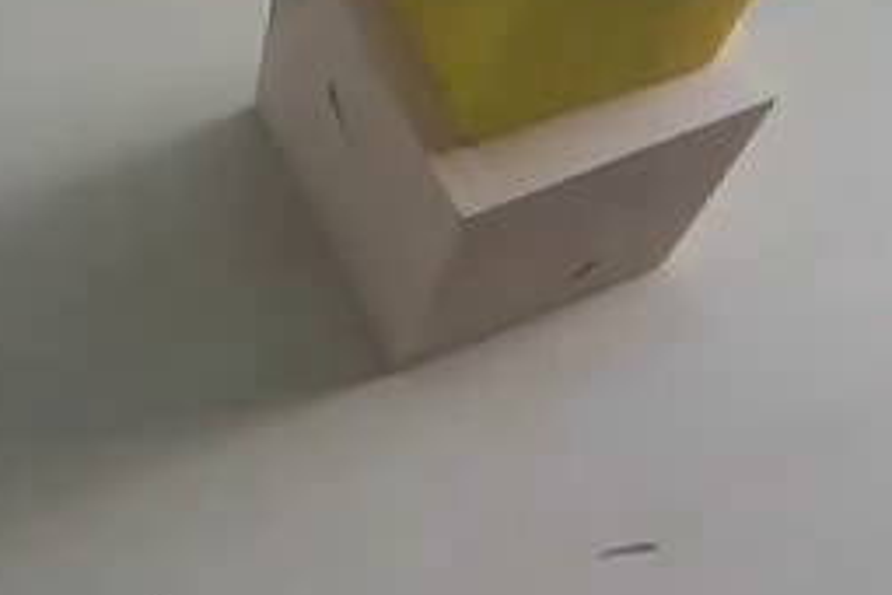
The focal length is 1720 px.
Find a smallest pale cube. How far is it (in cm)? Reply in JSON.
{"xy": [459, 239], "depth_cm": 35.0}
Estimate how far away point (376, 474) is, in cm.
40.0
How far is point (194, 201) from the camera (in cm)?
41.9
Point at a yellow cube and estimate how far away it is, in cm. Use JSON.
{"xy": [529, 29], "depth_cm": 31.1}
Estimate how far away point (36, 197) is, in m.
0.413
